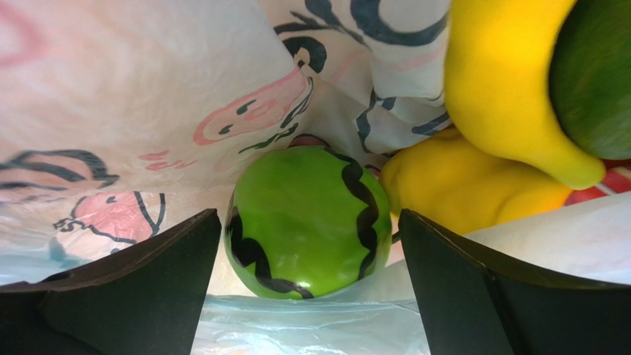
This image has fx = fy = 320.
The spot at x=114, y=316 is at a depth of 69 mm.
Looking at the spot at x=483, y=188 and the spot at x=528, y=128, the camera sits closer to the spot at x=528, y=128.
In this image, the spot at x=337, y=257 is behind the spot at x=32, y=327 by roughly 73 mm.
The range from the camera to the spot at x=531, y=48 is 96 mm.
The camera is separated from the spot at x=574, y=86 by 108 mm.
